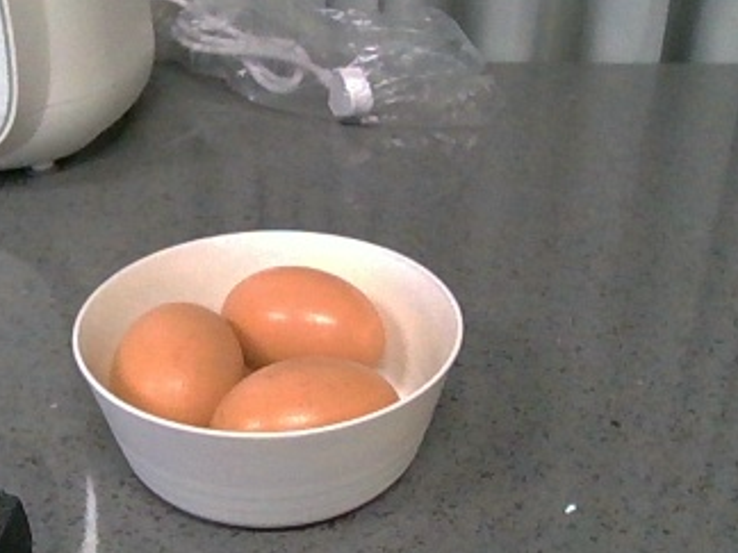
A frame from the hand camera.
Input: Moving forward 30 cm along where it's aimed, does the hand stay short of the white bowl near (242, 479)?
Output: no
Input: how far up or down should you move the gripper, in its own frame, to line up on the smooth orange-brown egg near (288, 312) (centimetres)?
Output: 7.9 cm down
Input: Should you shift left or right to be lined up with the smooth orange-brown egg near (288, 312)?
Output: left
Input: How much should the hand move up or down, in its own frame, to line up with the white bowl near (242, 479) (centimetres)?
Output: 9.0 cm down
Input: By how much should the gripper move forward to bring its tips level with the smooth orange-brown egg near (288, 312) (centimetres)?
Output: 18.3 cm
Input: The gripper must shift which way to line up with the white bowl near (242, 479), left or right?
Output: left
